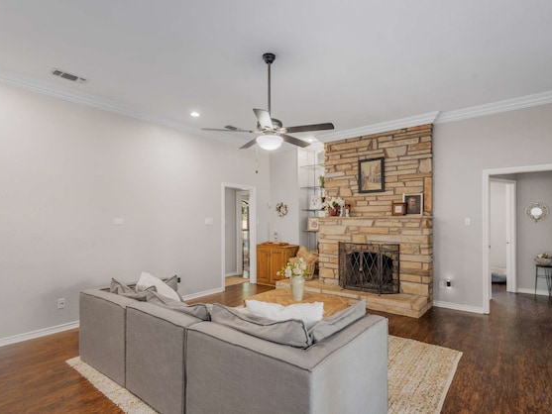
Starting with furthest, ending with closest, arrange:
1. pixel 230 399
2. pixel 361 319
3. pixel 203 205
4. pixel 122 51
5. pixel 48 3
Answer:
pixel 203 205, pixel 122 51, pixel 48 3, pixel 361 319, pixel 230 399

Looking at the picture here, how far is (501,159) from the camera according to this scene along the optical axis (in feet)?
14.2

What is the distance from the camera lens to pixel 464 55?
306 centimetres

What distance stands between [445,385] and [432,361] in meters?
0.44

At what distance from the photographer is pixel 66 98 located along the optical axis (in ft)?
13.5

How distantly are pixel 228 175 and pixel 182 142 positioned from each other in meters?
1.10

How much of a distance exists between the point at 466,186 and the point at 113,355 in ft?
15.8

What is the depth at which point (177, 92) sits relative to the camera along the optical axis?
410cm

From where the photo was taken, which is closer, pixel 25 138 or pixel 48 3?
pixel 48 3

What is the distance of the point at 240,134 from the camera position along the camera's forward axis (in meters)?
5.92

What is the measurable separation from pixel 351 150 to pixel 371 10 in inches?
133

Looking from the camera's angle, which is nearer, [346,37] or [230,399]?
[230,399]

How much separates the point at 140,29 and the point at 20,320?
3.39 meters

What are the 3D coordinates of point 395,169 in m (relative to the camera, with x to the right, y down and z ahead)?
(1.98, -0.61, 5.20)

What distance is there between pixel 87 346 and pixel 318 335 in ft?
7.82

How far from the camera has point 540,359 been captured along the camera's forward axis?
118 inches

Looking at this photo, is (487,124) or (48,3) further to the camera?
(487,124)

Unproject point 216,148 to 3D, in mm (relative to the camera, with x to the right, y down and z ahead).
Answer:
(-1089, -1091, 6030)

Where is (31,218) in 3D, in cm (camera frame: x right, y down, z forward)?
(-279, 13, 383)

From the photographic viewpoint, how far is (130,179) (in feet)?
15.6

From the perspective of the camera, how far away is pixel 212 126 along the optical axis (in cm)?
549

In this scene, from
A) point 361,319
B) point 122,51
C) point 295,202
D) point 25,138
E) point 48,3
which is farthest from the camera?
point 295,202

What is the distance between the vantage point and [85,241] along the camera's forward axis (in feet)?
14.0
